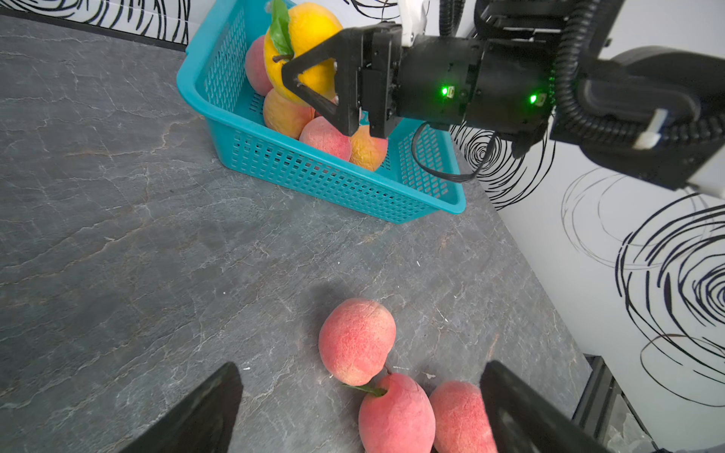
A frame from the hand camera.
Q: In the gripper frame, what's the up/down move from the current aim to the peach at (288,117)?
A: Moving 60 millimetres up aligns it.
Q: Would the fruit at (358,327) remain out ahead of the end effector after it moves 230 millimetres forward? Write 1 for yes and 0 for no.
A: 0
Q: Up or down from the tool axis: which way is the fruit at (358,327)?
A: It's down in the gripper's frame.
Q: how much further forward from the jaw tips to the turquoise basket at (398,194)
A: Close to 245 millimetres.
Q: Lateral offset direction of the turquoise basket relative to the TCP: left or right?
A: Right, I think.
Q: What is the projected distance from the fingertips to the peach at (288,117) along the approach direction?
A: 304 millimetres in the pointing direction.
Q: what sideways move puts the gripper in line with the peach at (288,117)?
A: Around 96 millimetres left.
